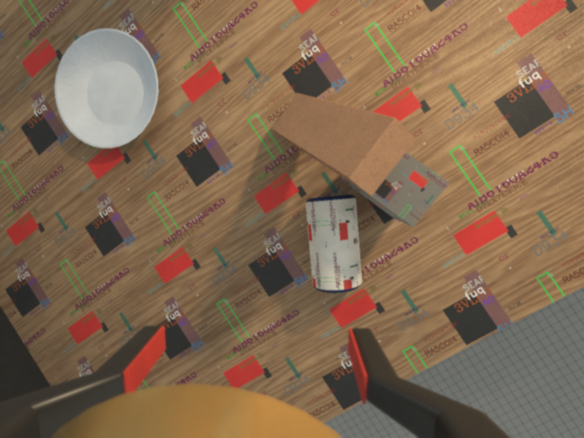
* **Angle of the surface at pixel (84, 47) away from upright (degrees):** 57
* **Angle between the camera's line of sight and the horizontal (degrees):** 80
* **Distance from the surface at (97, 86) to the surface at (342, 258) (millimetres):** 460
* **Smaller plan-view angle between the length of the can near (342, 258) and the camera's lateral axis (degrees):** 85
